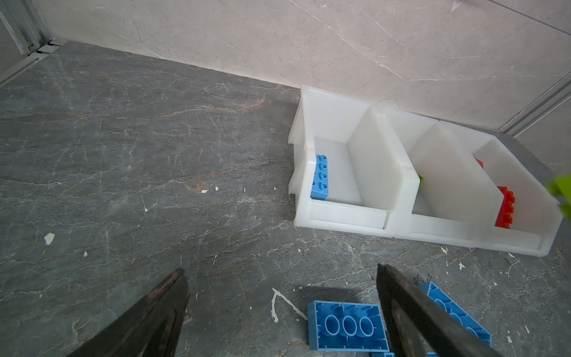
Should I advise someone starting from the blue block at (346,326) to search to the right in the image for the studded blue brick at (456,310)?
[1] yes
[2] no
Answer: [1]
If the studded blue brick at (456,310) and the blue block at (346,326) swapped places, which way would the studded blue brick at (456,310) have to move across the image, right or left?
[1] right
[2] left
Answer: [2]
